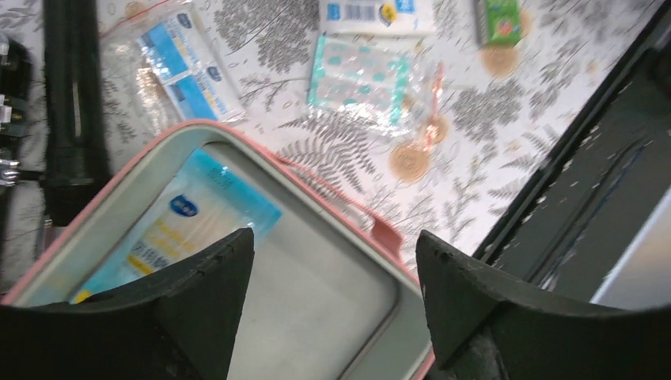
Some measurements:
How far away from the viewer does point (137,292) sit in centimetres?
Approximately 7.8 centimeters.

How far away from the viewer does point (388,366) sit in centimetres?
Approximately 27.9 centimeters.

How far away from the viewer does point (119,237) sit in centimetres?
Approximately 28.4 centimeters.

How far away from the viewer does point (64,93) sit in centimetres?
Approximately 25.1 centimeters.

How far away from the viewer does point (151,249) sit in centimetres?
Approximately 28.5 centimeters.

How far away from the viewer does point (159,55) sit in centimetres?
Approximately 28.6 centimeters.

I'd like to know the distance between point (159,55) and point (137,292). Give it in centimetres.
Approximately 27.2 centimeters.

